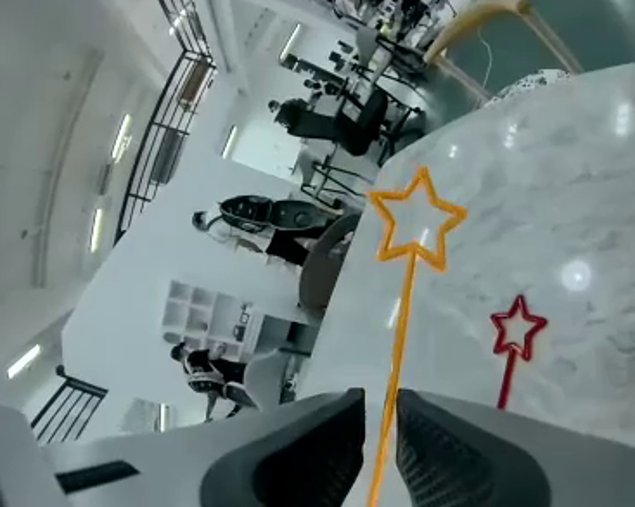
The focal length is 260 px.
(1) What's the depth of the red star stick at column 516, row 333 in this frame, in inches? A rough figure will do.
Solution: That's 6 inches.
(2) what is distance between the red star stick at column 516, row 333 and the orange star stick at column 416, row 218
I need it in inches. A rough figure will do.
Solution: I'd say 8 inches.
(3) Range to the orange star stick at column 416, row 218, in inches? A rough figure will do.
Solution: I'd estimate 13 inches.
(4) Need depth of the spot at pixel column 583, row 353 from the camera. I need it in inches. A rough figure will do.
Solution: The camera is 4 inches from the spot at pixel column 583, row 353.
(5) Find the real distance, not the image one, between the spot at pixel column 310, row 33 and the spot at pixel column 379, row 225. I need it in inches. A rough figure will do.
Solution: It's about 327 inches.
(6) For my depth test, please say which of the spot at pixel column 379, row 225 and the spot at pixel column 205, row 154 is the farther object.
Solution: Farther: the spot at pixel column 205, row 154
(7) I'd like to know the distance between the spot at pixel column 455, row 94 and the spot at pixel column 492, row 246. I need it in inches. A rough figure will do.
Solution: That's roughly 86 inches.
(8) The spot at pixel column 310, row 33 nearer to the lens than the spot at pixel column 492, row 246?
Solution: no
